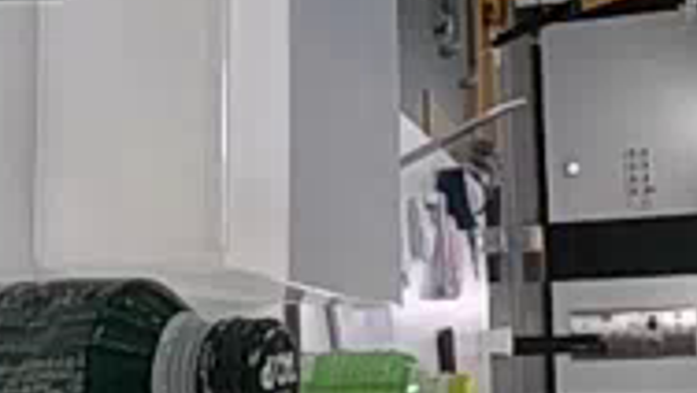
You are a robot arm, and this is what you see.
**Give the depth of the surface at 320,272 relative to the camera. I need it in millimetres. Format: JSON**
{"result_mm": 575}

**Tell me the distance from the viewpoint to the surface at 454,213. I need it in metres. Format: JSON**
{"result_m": 1.553}

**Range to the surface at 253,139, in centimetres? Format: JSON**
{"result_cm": 55.3}

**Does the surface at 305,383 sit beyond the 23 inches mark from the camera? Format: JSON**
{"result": false}

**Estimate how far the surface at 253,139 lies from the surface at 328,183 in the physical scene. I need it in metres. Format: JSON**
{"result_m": 0.064}

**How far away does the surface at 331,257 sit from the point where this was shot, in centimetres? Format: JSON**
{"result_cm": 57.3}

